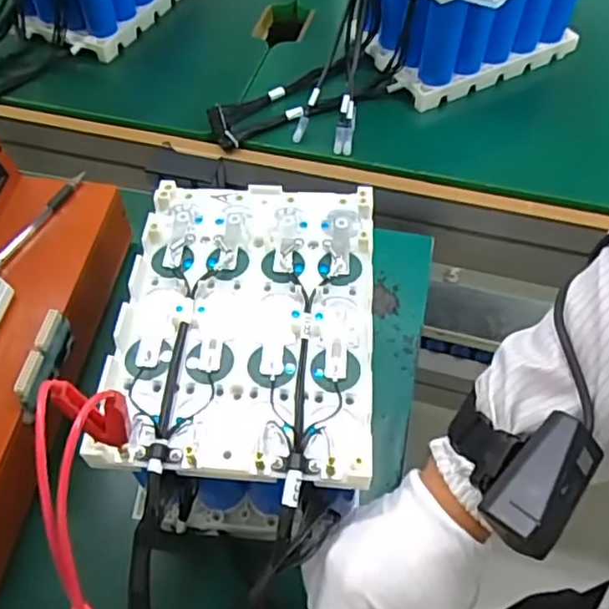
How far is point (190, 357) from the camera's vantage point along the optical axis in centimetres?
43.1

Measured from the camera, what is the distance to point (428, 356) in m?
0.999

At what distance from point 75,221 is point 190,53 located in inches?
15.05

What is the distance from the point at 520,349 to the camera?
0.387 meters

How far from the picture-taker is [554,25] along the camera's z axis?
769mm

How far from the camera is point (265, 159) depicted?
70.7cm

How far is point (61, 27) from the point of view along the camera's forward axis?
781 millimetres

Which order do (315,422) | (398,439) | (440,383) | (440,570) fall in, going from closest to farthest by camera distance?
(440,570) < (315,422) < (398,439) < (440,383)

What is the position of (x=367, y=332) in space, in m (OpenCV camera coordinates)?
(0.042, 0.018, 0.437)

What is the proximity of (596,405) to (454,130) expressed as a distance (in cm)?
49.4

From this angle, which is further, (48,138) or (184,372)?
(48,138)

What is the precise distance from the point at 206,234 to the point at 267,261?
0.058m

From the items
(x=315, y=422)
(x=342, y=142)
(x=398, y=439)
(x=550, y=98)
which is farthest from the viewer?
(x=550, y=98)

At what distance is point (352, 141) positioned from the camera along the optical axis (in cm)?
71.7

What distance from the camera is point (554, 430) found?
342 mm

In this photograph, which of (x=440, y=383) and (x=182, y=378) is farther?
(x=440, y=383)

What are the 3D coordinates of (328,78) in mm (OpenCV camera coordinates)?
(31, -287, 789)

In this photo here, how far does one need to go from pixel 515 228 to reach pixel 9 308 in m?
0.511

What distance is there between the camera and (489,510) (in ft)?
1.080

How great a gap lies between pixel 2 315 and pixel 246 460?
10.53 inches

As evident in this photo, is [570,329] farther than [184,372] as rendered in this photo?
No

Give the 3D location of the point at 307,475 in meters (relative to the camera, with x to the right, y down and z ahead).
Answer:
(0.001, 0.101, 0.384)

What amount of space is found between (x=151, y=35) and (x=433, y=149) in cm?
42.2
